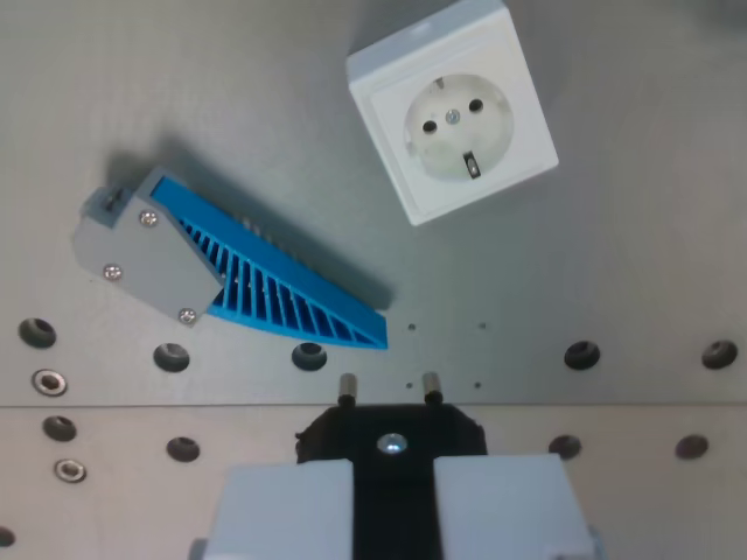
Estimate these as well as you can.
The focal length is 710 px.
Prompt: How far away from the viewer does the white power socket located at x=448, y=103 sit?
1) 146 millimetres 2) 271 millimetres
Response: 2

